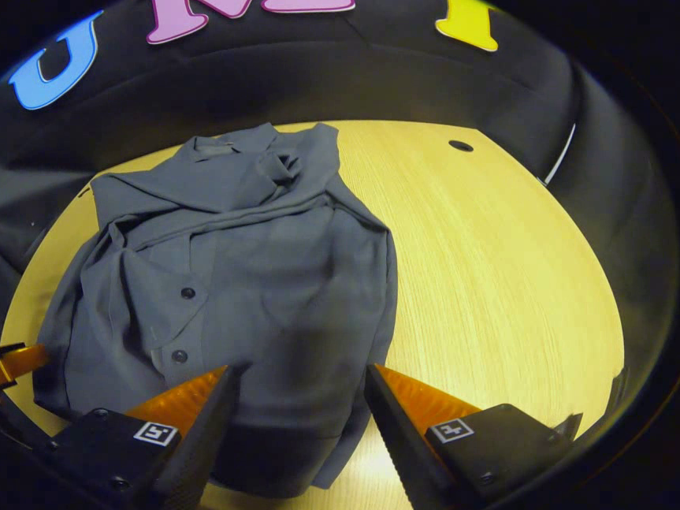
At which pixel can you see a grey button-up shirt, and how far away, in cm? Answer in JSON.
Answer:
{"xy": [234, 273], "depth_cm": 23.3}

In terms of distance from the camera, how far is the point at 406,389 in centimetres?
11.0

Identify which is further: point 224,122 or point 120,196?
point 224,122

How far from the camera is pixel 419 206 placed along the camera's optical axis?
12.39 inches

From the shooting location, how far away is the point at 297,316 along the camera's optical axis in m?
0.20

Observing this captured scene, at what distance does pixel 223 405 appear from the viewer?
0.313 ft

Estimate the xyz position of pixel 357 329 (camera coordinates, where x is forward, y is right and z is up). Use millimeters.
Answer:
(193, 15, -66)

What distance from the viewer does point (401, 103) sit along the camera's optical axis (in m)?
0.47

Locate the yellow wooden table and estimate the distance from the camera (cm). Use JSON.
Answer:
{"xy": [487, 257], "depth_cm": 25.9}

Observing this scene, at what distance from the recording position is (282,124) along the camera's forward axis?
501mm

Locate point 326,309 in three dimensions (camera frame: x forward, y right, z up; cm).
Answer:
(20.3, -1.0, -5.0)

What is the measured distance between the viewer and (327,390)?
15.7 centimetres

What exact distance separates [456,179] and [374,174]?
13.8 cm

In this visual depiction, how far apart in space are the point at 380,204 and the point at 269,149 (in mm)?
248

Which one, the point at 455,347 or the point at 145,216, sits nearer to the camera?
the point at 455,347

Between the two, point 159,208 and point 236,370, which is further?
point 159,208

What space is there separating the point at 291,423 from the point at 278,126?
60.0cm

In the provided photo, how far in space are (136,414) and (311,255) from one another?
0.705ft

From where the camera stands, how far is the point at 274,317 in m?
0.20
